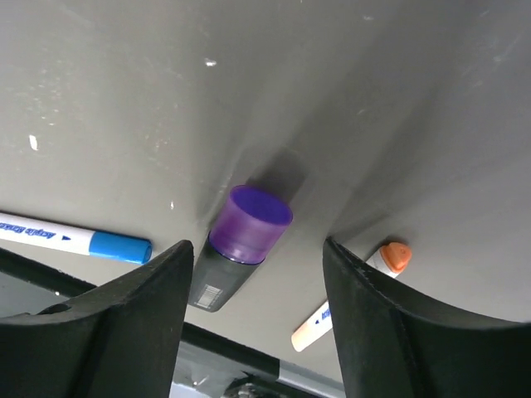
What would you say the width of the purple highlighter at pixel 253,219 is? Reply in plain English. I'd put it at 0.9 in.
